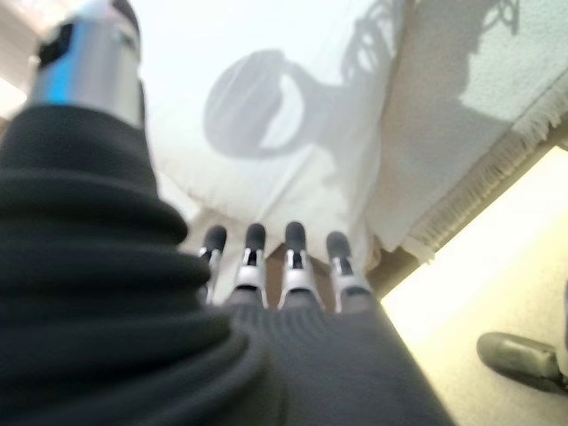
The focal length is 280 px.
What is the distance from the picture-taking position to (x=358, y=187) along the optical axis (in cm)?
32.7

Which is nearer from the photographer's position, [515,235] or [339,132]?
[339,132]

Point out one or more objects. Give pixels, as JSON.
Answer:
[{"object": "beige under-layer", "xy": [461, 133]}]

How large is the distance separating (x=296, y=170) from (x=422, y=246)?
20.0cm

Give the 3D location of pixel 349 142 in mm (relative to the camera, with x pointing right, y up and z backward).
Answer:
(99, 59, -327)

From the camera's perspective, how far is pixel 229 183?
1.271ft

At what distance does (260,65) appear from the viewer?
391 mm

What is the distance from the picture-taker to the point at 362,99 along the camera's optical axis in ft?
1.065

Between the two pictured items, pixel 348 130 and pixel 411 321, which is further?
pixel 411 321

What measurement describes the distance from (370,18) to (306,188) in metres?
0.209

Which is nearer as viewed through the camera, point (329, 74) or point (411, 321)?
point (329, 74)

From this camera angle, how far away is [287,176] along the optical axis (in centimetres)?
34.6

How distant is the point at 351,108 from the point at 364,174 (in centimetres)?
7.8

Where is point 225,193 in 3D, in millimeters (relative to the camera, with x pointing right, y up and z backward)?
(-55, -1, -393)

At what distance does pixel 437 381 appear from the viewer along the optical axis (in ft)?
1.561

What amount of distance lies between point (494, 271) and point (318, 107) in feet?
1.501

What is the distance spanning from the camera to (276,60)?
0.380 meters

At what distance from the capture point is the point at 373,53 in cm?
32.7
